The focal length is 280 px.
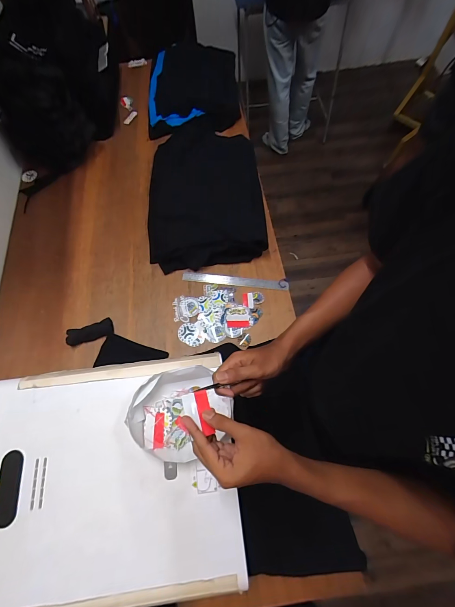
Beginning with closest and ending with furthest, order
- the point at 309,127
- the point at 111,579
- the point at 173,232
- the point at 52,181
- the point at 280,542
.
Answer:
the point at 111,579 < the point at 280,542 < the point at 173,232 < the point at 52,181 < the point at 309,127

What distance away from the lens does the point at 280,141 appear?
2109 mm

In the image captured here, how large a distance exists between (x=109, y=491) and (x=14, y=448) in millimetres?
210

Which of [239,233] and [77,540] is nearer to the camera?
[77,540]

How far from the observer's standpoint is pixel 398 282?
1.919 feet

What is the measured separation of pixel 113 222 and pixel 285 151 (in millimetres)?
1738

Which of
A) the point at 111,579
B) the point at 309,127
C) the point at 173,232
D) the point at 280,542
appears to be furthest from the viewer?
the point at 309,127

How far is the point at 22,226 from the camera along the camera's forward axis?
0.957m

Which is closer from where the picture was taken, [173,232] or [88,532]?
[88,532]

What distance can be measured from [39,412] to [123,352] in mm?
254

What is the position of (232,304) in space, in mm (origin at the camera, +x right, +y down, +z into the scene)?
(16, 4, 826)

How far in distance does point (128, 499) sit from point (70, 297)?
589 millimetres

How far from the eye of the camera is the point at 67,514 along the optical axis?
1.633 ft

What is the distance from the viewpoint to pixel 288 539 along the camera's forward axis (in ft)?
1.852

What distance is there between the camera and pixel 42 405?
22.27 inches

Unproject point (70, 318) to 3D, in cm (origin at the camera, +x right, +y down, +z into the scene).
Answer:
(-46.5, 4.4, 82.0)

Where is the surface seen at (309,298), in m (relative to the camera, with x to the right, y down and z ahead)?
(0.505, -0.031, 1.695)

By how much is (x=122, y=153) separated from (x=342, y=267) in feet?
4.578

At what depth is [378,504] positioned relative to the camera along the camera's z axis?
1.127 feet

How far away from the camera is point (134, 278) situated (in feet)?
2.861

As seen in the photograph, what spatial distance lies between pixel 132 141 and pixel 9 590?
1310mm

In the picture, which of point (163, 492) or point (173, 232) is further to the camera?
point (173, 232)

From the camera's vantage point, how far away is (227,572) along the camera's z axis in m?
0.466
